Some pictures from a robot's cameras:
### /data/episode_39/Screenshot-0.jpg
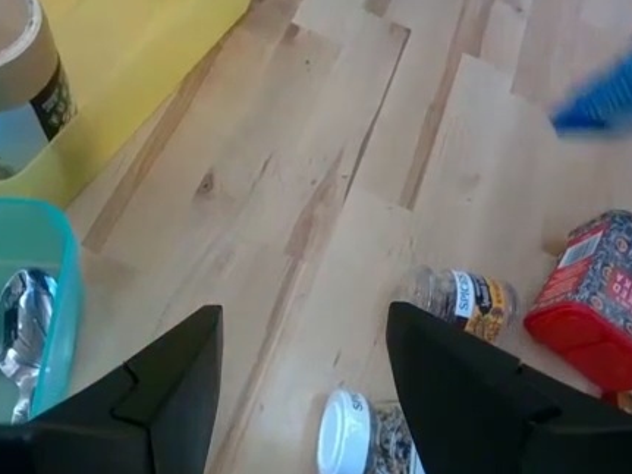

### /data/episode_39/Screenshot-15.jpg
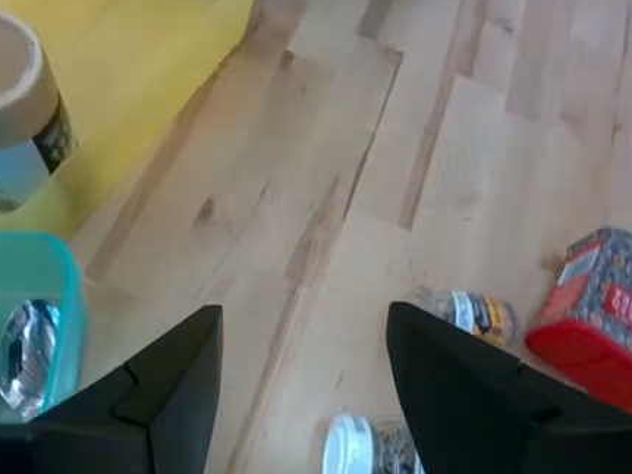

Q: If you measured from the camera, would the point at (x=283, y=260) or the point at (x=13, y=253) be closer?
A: The point at (x=13, y=253)
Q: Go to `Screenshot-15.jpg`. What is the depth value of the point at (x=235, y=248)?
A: Around 29.0 cm
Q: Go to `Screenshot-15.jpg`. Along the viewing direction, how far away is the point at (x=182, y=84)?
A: Around 30.7 cm
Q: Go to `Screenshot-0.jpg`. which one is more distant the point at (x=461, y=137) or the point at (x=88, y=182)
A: The point at (x=461, y=137)
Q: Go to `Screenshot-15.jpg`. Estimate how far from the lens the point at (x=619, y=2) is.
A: Around 48.0 cm
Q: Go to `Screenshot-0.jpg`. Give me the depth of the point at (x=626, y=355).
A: Around 26.8 cm
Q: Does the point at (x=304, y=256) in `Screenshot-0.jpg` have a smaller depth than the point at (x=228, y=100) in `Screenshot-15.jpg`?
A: Yes
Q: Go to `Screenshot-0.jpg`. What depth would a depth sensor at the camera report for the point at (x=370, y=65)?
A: Around 36.0 cm
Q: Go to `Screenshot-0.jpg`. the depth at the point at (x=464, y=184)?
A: Around 33.8 cm
